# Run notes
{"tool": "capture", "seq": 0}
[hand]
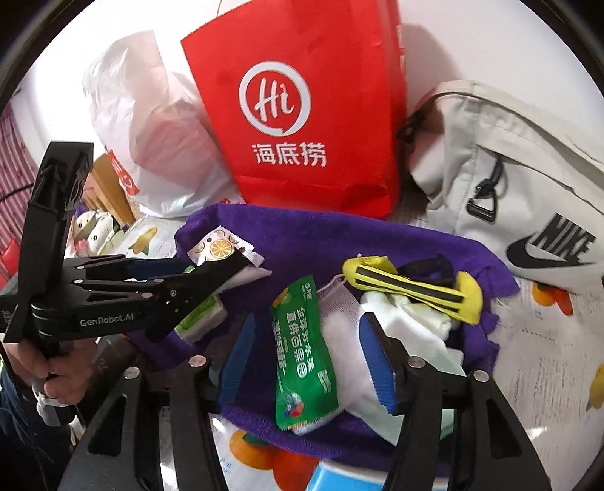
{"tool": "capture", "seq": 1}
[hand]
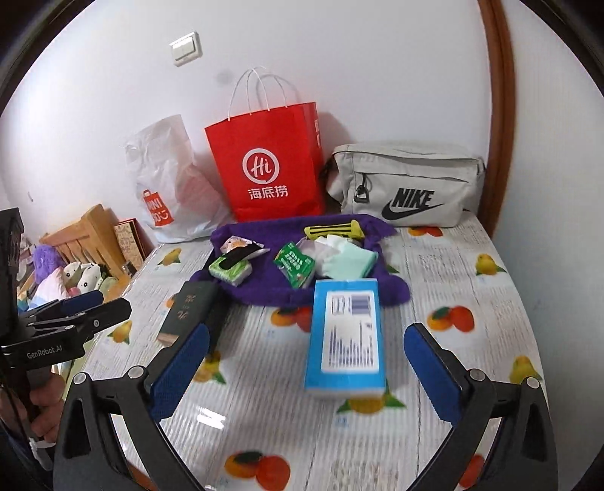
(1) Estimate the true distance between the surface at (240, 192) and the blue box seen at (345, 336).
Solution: I'd say 41.7 centimetres.
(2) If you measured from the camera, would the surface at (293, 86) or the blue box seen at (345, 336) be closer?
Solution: The blue box seen at (345, 336) is nearer.
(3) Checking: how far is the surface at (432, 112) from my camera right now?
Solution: The depth is 43.3 centimetres.
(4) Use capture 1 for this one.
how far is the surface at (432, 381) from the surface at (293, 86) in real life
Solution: I'd say 59.5 centimetres.
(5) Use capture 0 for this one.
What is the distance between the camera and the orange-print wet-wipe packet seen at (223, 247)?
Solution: Maybe 27.2 centimetres.
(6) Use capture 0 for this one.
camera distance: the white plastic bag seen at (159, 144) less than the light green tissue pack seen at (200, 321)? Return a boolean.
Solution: false
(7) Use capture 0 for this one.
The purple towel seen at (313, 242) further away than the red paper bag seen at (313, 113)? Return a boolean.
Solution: true
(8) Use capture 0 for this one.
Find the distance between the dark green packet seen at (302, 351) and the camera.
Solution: The dark green packet seen at (302, 351) sits about 15.5 centimetres away.
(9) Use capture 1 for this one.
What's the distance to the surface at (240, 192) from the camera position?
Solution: It's roughly 52.6 centimetres from the lens.
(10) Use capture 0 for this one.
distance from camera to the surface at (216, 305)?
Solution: 20.9 centimetres, roughly.
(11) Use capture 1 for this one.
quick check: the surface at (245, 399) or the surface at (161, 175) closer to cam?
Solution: The closer one is the surface at (245, 399).
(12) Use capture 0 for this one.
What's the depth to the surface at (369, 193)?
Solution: Maybe 23.4 centimetres.
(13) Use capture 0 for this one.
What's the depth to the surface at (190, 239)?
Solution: The surface at (190, 239) sits about 26.5 centimetres away.
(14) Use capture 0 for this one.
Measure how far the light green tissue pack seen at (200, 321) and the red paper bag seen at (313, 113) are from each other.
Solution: Just about 22.2 centimetres.
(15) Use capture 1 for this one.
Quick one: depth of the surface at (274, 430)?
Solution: Its depth is about 22.9 centimetres.
